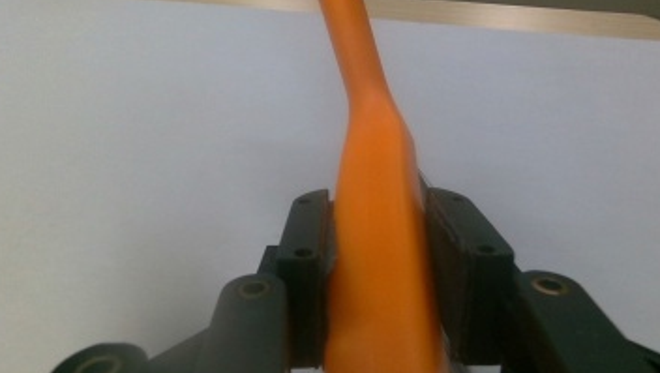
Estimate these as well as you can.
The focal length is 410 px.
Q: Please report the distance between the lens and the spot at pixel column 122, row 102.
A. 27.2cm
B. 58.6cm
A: A. 27.2cm
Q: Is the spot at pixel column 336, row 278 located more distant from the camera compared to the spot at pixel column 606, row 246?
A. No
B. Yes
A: A. No
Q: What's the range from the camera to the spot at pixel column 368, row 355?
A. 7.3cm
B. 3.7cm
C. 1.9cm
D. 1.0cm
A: A. 7.3cm
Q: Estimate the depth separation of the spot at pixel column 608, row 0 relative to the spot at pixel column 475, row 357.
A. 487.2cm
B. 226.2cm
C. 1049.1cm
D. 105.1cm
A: D. 105.1cm
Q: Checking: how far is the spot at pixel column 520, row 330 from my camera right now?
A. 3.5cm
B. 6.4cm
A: B. 6.4cm
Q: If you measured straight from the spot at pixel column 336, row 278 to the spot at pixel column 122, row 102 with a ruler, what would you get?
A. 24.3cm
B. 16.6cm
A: A. 24.3cm
